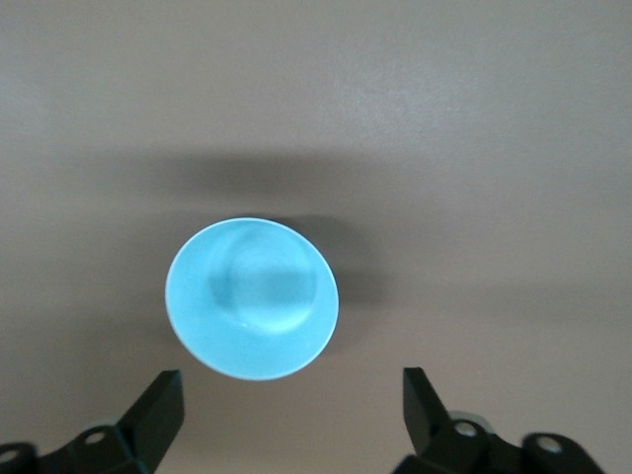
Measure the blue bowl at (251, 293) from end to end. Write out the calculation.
Physical span: about 12.4 cm
Edge pixels: (166, 299), (338, 299)
Span in pixels = 338 - 166 = 172 px
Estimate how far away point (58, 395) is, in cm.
35.9
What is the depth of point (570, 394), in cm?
32.7
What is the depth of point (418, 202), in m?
0.294
